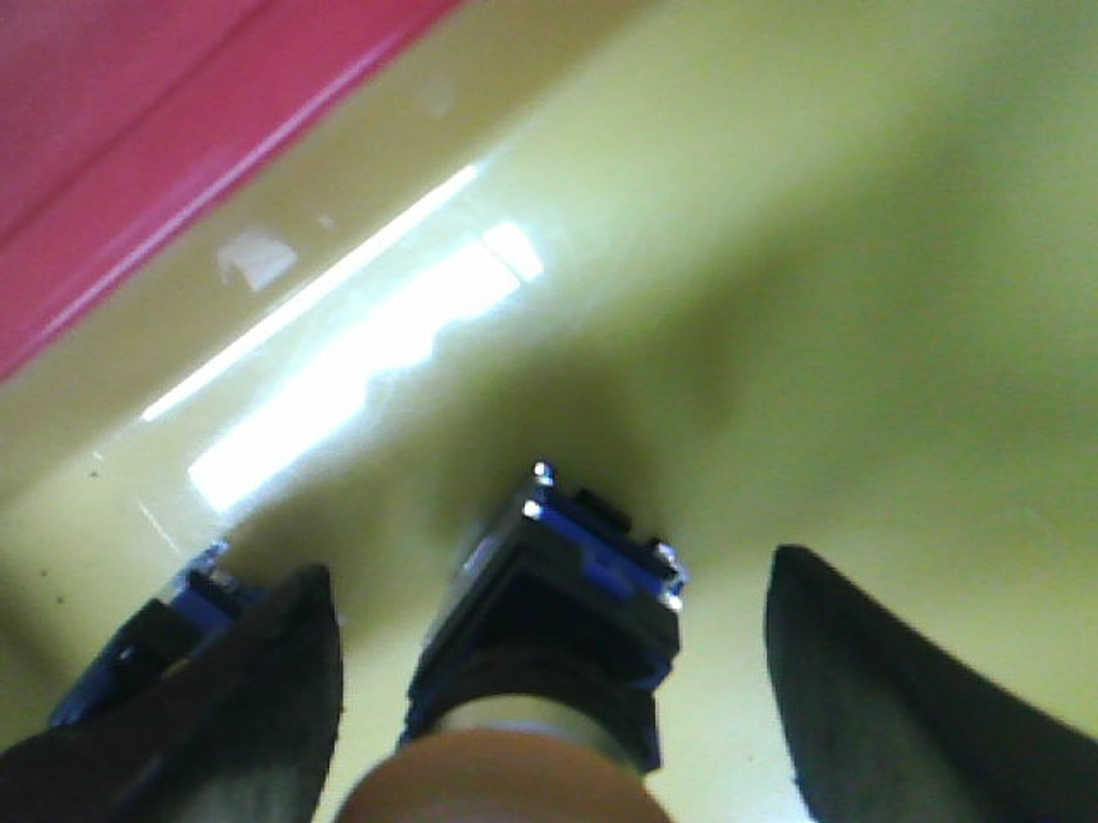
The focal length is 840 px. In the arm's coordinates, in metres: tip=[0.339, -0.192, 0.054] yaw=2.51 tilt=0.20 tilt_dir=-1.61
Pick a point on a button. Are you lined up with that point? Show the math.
Button: at (573, 592)
Spot straight below the gripper: (565, 623)
Error right in the image ≈ 0.000 m
Error up in the image ≈ 0.003 m
Image right, in the arm's axes = (cos(yaw), sin(yaw)) = (cos(2.51), sin(2.51)) = (-0.807, 0.590)
Image up, in the arm's axes = (-sin(yaw), cos(yaw)) = (-0.590, -0.807)
Move = error right * image right + error up * image up = 0.000 * (-0.807, 0.590) + 0.003 * (-0.590, -0.807) = (-0.002, -0.002) m
Goal = tip + move = (0.339, -0.192) + (-0.002, -0.002) = (0.337, -0.194) m
Length of the move = sqrt((-0.002)^2 + (-0.002)^2) = 0.003 m
Lined up (within 0.02 m)? 0.003 < 0.02, so yes
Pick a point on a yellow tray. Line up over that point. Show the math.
Yellow tray: at (824, 309)
Spot straight below the gripper: (565, 623)
Error right in the image ≈ 0.040 m
Error up in the image ≈ 0.038 m
Image right, in the arm's axes = (cos(yaw), sin(yaw)) = (cos(2.51), sin(2.51)) = (-0.807, 0.590)
Image up, in the arm's axes = (-sin(yaw), cos(yaw)) = (-0.590, -0.807)
Move = error right * image right + error up * image up = 0.040 * (-0.807, 0.590) + 0.038 * (-0.590, -0.807) = (-0.055, -0.007) m
Goal = tip + move = (0.339, -0.192) + (-0.055, -0.007) = (0.284, -0.199) m
Length of the move = sqrt((-0.055)^2 + (-0.007)^2) = 0.055 m
Already lined up (within 0.02 m)? 0.055 >= 0.02, so no
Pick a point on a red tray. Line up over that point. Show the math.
Red tray: at (120, 139)
Spot straight below the gripper: (565, 623)
Error right in the image ≈ -0.076 m
Error up in the image ≈ 0.070 m
Image right, in the arm's axes = (cos(yaw), sin(yaw)) = (cos(2.51), sin(2.51)) = (-0.807, 0.590)
Image up, in the arm's axes = (-sin(yaw), cos(yaw)) = (-0.590, -0.807)
Move = error right * image right + error up * image up = -0.076 * (-0.807, 0.590) + 0.070 * (-0.590, -0.807) = (0.020, -0.101) m
Goal = tip + move = (0.339, -0.192) + (0.020, -0.101) = (0.359, -0.293) m
Length of the move = sqrt(0.020^2 + (-0.101)^2) = 0.103 m
Already lined up (within 0.02 m)? 0.103 >= 0.02, so no
